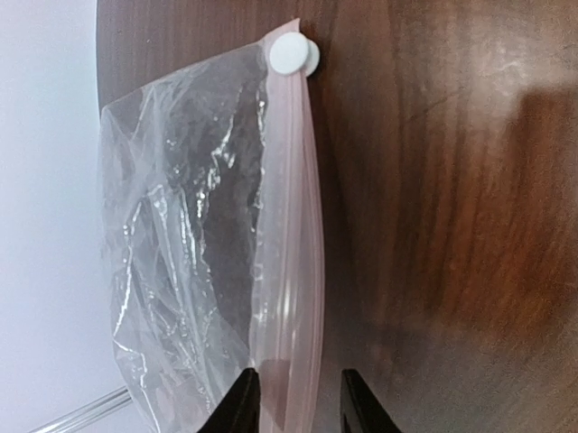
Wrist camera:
Which is closer: the surface at (x=325, y=232), the surface at (x=247, y=182)? -> the surface at (x=325, y=232)
Of the surface at (x=227, y=198) and the surface at (x=430, y=237), which one is farther from the camera? -> the surface at (x=227, y=198)
How far is the surface at (x=332, y=170) from me, looking through this camera (centimetres)? -> around 10.7 centimeters
depth of the surface at (x=339, y=289)
Give it in centimetres. -> around 12.3 centimeters
